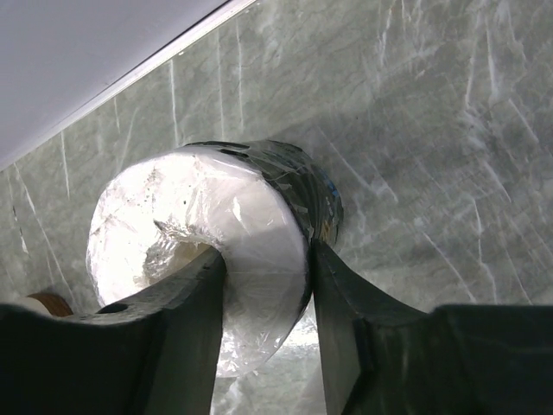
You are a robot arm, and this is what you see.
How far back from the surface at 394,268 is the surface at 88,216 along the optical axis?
11.6 cm
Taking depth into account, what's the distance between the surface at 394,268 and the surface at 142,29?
23.2 cm
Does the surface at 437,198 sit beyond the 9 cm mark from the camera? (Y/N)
Y
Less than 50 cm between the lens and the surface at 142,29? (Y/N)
Y
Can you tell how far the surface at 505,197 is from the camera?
18.2 cm
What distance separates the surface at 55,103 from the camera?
29.3 cm
